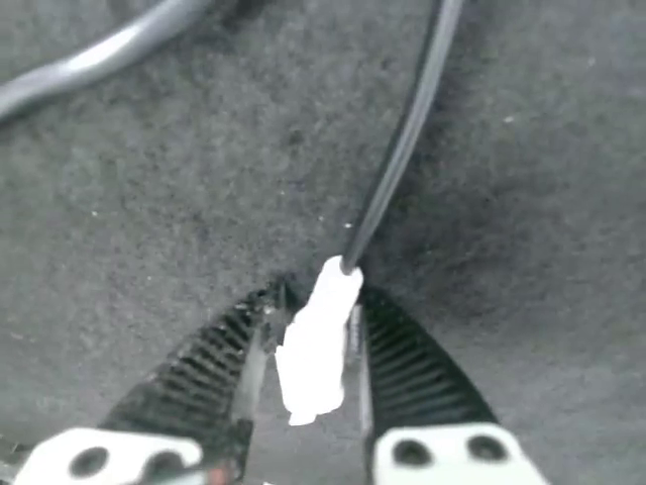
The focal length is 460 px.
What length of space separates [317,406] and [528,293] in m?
0.062

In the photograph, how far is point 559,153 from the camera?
87 mm

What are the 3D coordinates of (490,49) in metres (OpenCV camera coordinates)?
(0.029, -0.032, 0.078)

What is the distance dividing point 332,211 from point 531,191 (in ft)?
0.137

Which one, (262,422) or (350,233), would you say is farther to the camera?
(262,422)

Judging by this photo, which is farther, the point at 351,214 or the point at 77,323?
the point at 77,323

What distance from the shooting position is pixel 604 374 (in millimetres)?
124

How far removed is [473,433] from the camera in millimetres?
80

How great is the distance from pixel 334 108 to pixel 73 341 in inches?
4.78

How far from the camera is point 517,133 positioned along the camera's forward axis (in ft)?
0.283

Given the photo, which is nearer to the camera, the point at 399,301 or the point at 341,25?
the point at 341,25

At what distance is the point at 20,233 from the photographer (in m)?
0.124

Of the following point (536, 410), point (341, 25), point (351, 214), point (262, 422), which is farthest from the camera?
point (262, 422)

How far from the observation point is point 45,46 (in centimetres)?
9.0

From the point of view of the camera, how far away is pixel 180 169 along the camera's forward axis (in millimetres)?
104

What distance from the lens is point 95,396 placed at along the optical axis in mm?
172

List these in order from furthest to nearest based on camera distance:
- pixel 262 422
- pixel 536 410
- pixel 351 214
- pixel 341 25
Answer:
pixel 262 422, pixel 536 410, pixel 351 214, pixel 341 25

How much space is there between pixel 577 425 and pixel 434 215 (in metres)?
0.091

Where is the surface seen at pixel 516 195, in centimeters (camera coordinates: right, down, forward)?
(4.1, -0.8, 9.4)

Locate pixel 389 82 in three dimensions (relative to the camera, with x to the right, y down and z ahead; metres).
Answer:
(0.013, -0.028, 0.085)

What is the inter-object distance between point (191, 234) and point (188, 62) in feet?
0.143

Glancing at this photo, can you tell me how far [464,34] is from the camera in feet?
0.253

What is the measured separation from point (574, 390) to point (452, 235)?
66mm
